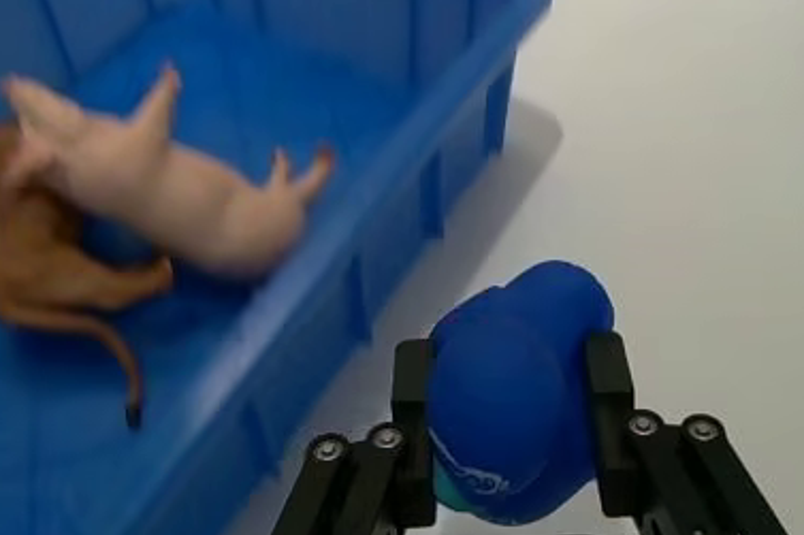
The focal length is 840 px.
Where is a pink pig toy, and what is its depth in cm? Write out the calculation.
Location: (111, 165)
Edge pixels: (2, 85), (304, 220)
Size in the image = √((304 − 2)² + (220 − 85)²) = 331 px
Physical size ≈ 9.1 cm
Distance = focal length × physical size ÷ size in the image = 840 × 9.1 ÷ 331 = 23.1 cm
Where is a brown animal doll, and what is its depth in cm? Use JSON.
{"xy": [41, 282], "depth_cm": 23.1}
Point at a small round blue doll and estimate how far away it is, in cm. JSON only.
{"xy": [510, 425], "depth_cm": 15.0}
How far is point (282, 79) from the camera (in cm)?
33.5
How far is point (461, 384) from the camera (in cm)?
15.2
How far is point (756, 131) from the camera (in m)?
0.34
